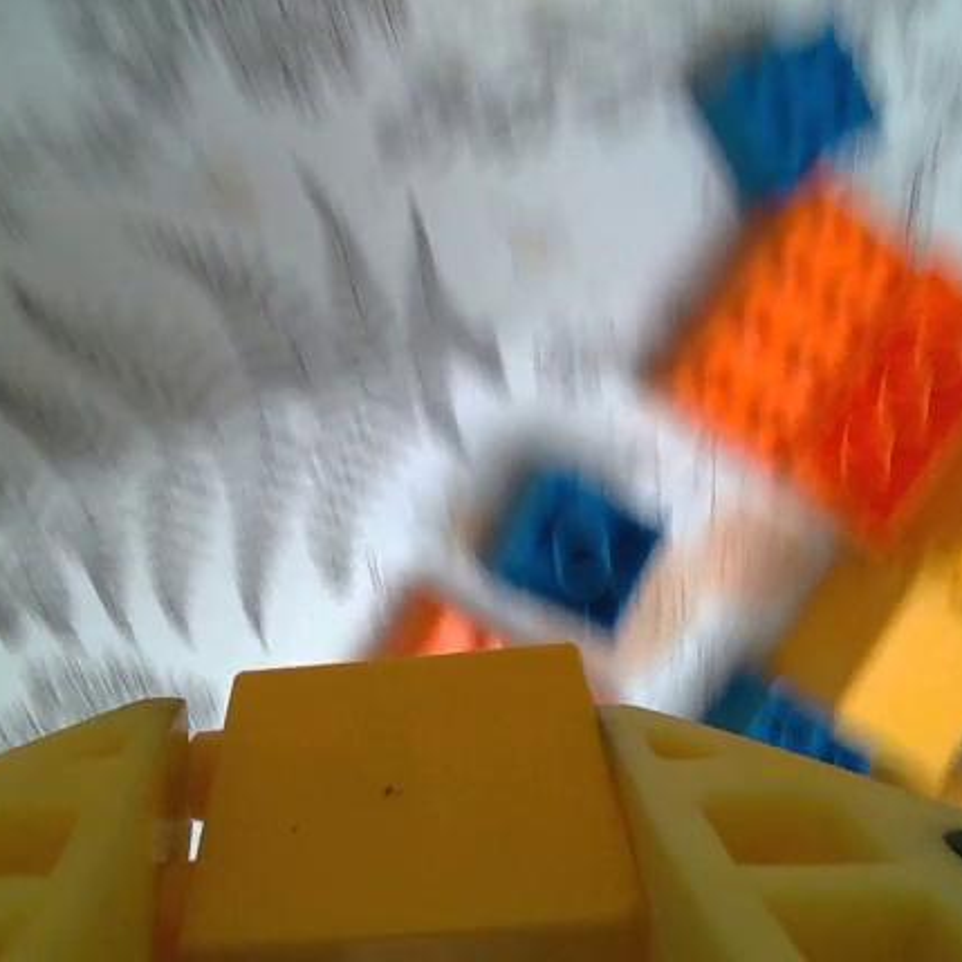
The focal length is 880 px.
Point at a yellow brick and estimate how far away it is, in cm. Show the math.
Location: (409, 806)
Opposite edges: (209, 803), (615, 803)
Size in pixels = 615 - 209 = 406 px
True size ~ 3.6 cm
Distance from the camera = focal length * true size / size in pixels = 880 * 3.6 / 406 = 7.8 cm
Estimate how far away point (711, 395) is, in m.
0.201
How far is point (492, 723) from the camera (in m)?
0.084
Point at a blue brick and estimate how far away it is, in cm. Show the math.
Location: (783, 108)
Opposite edges: (760, 51), (813, 164)
Size in pixels = sqrt((813 - 760)**2 + (164 - 51)**2) = 125 px
True size ~ 2.9 cm
Distance from the camera = focal length * true size / size in pixels = 880 * 2.9 / 125 = 20.4 cm
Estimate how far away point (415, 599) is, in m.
0.217
